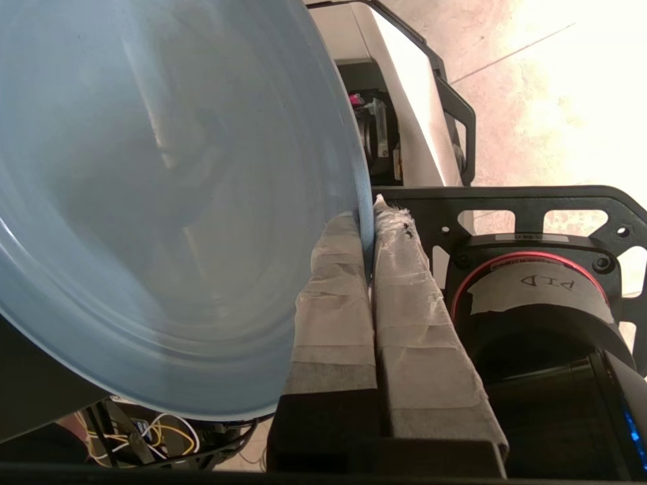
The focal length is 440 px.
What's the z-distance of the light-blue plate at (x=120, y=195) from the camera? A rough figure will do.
roughly 0.20 m
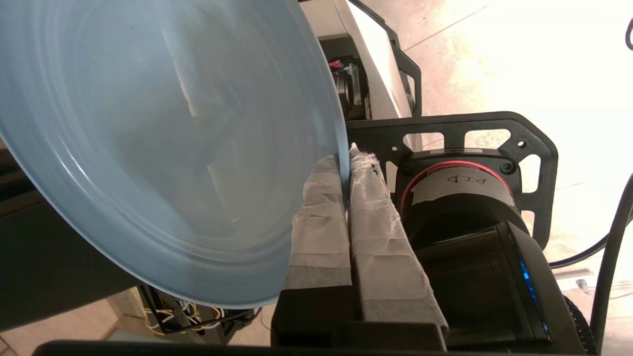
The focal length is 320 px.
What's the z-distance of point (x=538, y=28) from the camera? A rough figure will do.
roughly 0.88 m
